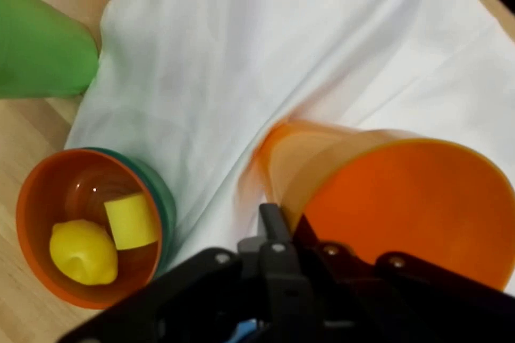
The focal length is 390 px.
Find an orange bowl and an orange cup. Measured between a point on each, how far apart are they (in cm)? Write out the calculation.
Orange bowl: at (83, 188), depth ~ 33.4 cm
Orange cup: at (411, 207), depth ~ 18.8 cm
Offset across the image ~ 20.7 cm
Depth offset = 33.4 - 18.8 = 14.6 cm
Total distance = sqrt(offset across the image**2 + depth offset**2) = sqrt(20.7**2 + 14.6**2) = 25.3 cm
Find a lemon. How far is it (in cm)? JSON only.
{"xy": [83, 253], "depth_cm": 29.2}
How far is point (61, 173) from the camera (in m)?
0.31
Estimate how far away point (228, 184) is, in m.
0.31
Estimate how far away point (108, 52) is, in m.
0.32
